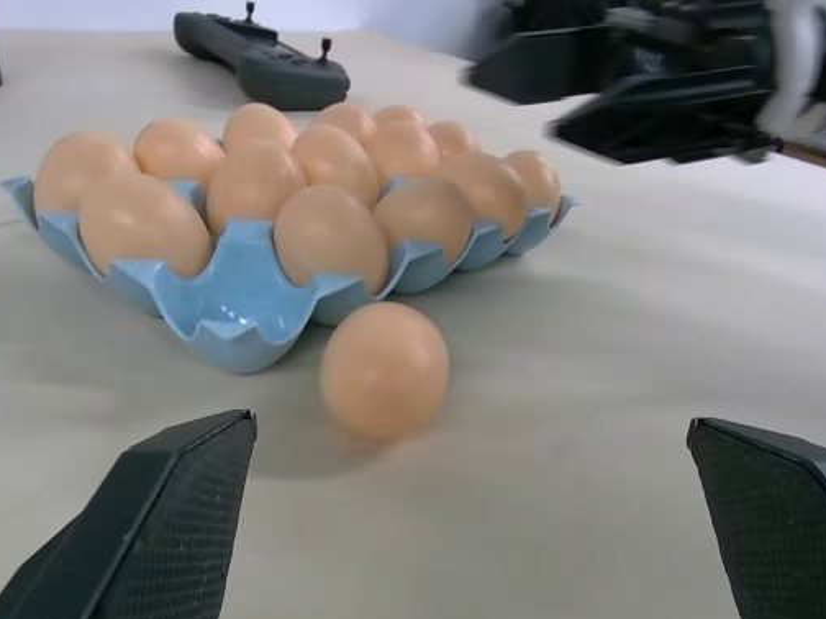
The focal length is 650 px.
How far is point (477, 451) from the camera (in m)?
0.21
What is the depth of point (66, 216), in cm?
22.5
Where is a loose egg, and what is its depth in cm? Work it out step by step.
Position in the image: (382, 369)
Edges: (385, 303), (385, 441)
Apparent size = 441 - 303 = 138 px
Actual size ≈ 4.3 cm
Distance from the camera = focal length × actual size / apparent size = 650 × 4.3 / 138 = 20.3 cm
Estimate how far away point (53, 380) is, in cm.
20.8
